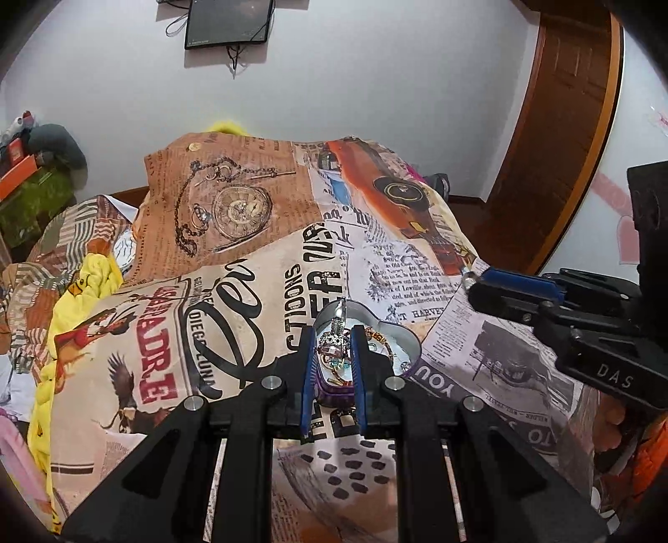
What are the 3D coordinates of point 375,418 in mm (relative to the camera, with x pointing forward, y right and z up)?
(67, 12, -44)

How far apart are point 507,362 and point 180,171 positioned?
2.151 ft

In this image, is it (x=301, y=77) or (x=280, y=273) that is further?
(x=301, y=77)

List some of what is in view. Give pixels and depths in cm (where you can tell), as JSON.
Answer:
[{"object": "yellow cloth", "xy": [84, 293]}, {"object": "bedspread", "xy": [251, 293], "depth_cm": 29.6}, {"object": "purple heart-shaped tin", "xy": [411, 341], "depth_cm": 22.2}, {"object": "wooden door", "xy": [560, 125]}]

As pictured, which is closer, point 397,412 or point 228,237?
point 397,412

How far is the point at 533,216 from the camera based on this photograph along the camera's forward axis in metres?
1.479

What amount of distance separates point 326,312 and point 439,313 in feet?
0.471

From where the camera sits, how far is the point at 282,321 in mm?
252

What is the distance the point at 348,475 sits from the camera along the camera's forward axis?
0.139 metres

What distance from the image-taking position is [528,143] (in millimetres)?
1373

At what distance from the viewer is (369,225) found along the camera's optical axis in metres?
0.452

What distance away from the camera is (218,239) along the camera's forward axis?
455 mm

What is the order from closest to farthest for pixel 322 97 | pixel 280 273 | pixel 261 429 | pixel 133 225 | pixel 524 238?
pixel 261 429 → pixel 280 273 → pixel 133 225 → pixel 322 97 → pixel 524 238

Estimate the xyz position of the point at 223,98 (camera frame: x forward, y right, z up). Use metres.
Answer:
(0.983, -0.557, 0.849)

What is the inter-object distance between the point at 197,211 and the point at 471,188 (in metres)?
2.152

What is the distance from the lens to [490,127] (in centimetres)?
150.3

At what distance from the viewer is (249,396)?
7.1cm

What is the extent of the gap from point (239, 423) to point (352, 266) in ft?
0.888
